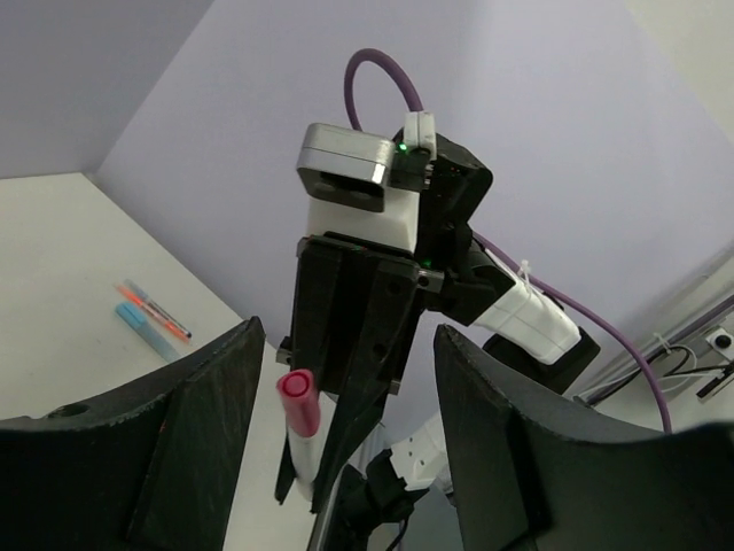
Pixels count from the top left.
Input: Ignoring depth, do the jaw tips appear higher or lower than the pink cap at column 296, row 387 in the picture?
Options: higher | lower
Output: higher
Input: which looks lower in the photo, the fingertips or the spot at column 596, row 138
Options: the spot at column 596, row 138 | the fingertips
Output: the fingertips
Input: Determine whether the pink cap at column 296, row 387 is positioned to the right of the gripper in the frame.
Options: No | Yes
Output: No
